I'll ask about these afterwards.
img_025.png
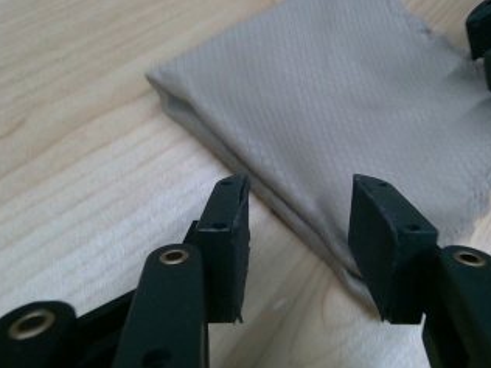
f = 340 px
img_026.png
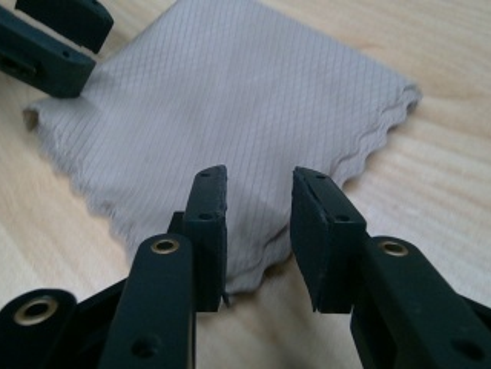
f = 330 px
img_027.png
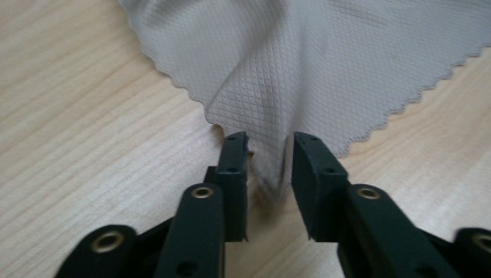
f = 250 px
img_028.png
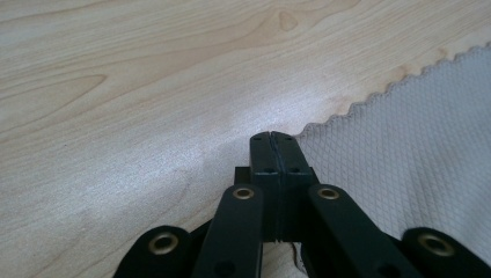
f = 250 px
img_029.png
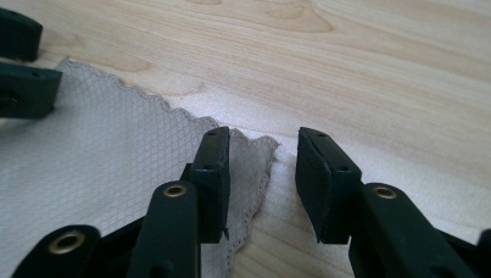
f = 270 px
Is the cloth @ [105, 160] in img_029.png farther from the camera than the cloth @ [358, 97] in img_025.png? nope
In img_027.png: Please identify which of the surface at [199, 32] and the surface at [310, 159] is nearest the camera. surface at [310, 159]
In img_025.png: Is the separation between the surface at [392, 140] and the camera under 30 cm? yep
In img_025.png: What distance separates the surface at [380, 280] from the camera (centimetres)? 7.5
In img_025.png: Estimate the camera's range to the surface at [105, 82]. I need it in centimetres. 14.4
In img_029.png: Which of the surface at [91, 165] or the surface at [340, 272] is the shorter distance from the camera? surface at [340, 272]
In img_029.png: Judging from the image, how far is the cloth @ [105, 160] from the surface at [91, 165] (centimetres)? 0.7
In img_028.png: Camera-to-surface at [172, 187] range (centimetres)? 10.7
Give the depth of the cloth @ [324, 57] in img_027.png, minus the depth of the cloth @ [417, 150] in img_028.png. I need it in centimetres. 2.8
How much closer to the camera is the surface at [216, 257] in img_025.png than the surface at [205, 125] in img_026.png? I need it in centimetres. 6.1
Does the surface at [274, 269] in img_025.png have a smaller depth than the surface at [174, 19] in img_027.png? yep
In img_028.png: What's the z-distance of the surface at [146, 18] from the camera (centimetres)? 14.0
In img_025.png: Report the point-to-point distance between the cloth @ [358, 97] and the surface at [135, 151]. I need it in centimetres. 9.4
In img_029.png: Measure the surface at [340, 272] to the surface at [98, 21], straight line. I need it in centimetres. 18.1
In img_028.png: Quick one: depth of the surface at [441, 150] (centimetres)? 12.7
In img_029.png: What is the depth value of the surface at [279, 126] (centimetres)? 12.1
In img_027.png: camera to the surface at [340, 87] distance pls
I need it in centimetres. 14.6
